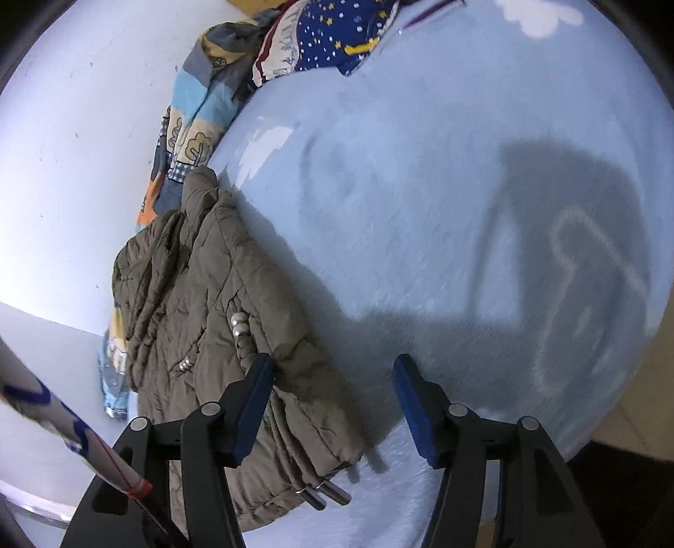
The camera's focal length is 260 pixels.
Query: Need depth of the spot at pixel (166, 106) from the camera.
Result: 29.2 in
Query: Can you tell how far the spot at pixel (392, 423) is from the camera?
Result: 4.3 in
Query: Need the closer of the spot at pixel (348, 455) and the spot at pixel (206, 143) to the camera.
Result: The spot at pixel (348, 455)
Query: how far away is the spot at pixel (332, 231) from the camera in this shot
Result: 6.7 in
